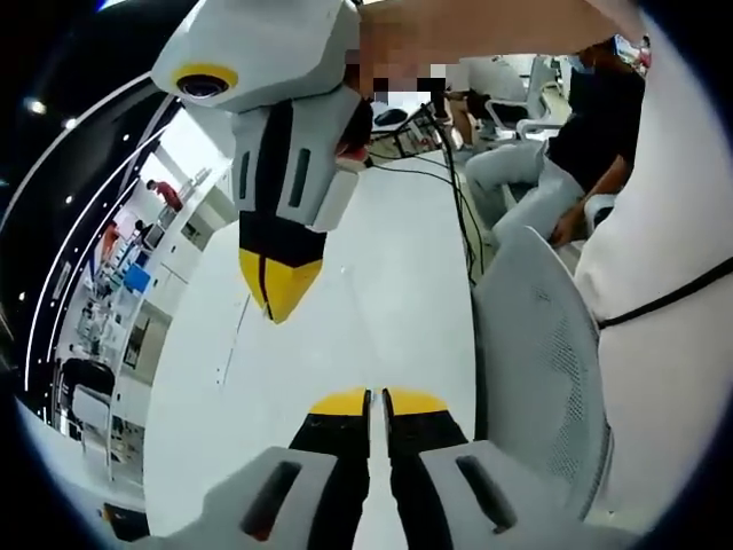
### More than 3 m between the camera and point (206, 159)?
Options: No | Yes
Yes

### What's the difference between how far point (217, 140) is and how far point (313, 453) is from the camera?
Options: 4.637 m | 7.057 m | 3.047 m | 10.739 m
3.047 m

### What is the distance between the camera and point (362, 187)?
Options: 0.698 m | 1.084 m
0.698 m

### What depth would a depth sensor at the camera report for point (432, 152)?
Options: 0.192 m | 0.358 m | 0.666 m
0.666 m

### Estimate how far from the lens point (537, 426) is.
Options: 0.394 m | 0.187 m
0.187 m

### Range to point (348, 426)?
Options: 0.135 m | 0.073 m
0.073 m

